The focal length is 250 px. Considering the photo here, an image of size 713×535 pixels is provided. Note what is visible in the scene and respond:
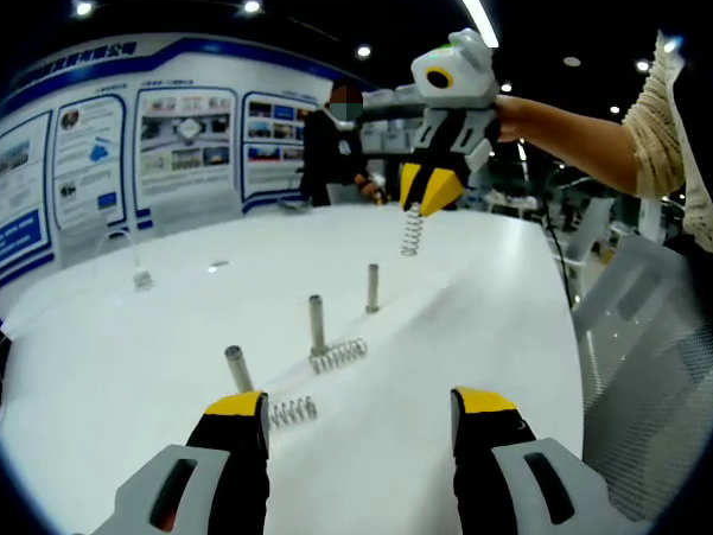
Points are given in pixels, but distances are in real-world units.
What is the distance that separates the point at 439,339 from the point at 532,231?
1065 millimetres

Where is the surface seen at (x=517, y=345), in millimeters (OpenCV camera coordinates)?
(177, 84, 226)

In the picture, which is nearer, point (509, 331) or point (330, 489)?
point (330, 489)

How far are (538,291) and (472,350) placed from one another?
243 mm

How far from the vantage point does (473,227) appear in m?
0.924

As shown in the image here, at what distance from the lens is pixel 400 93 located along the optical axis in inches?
86.81

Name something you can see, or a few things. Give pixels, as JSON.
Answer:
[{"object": "spring", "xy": [411, 233]}]

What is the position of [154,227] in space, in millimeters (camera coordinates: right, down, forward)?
(-804, -169, 760)

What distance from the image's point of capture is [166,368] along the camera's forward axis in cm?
17.7

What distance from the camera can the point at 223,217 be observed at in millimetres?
1025

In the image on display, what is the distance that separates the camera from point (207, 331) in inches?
9.61

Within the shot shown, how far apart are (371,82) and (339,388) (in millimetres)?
4024

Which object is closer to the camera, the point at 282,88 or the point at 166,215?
the point at 166,215

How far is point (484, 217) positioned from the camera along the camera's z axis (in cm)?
123.6

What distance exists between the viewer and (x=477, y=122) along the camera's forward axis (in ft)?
0.628

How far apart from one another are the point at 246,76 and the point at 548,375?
2.748 metres

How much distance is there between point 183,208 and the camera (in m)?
0.858
